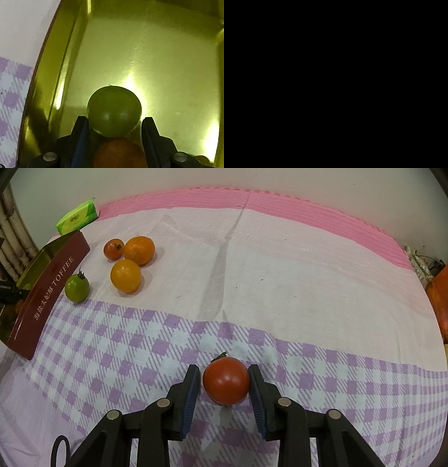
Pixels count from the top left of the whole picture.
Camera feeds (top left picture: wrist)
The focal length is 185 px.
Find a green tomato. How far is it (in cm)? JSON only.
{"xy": [114, 115], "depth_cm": 10.3}
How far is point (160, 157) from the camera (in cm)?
7.6
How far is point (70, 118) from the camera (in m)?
0.140
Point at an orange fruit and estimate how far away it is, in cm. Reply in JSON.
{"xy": [120, 164], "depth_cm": 10.1}
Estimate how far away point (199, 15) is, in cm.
17.4
